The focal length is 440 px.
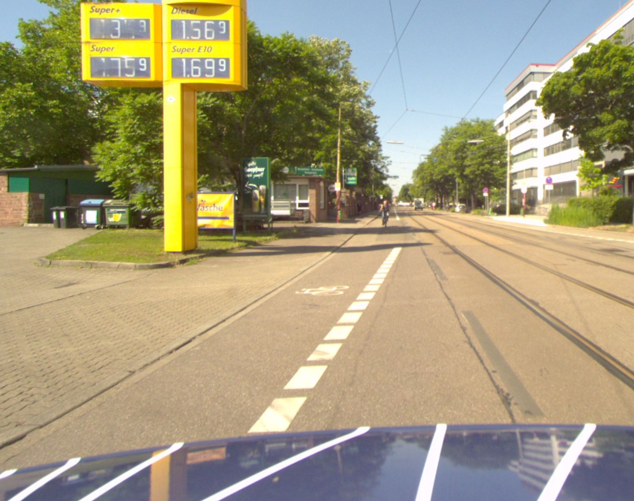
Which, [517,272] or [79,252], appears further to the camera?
[79,252]

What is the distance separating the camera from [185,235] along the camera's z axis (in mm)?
13166

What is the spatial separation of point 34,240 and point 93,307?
13.9m

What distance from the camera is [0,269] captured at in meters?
13.1

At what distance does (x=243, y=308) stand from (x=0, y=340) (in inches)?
113

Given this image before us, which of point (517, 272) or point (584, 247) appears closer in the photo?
point (517, 272)

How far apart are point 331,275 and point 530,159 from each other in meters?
62.4

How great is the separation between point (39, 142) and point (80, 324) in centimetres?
3423

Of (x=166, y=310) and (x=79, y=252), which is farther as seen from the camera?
(x=79, y=252)

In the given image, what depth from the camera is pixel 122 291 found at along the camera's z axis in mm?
9762

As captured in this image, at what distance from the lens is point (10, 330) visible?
737cm

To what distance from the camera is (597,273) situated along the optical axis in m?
8.68

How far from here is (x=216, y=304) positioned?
8451mm

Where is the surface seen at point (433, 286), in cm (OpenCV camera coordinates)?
(236, 72, 847)

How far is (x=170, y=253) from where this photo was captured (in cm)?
1309

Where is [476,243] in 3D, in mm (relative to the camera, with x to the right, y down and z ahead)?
(6403, -239, 16602)

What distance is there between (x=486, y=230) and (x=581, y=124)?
25.2 feet

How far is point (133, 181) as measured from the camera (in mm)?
23194

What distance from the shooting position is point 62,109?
117 ft

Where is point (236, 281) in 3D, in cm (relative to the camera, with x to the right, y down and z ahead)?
(-154, 62, 1068)

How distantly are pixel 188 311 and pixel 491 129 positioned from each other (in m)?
56.9

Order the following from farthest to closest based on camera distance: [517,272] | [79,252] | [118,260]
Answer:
[79,252], [118,260], [517,272]

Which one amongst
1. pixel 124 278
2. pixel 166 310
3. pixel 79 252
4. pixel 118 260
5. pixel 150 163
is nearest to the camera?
pixel 166 310
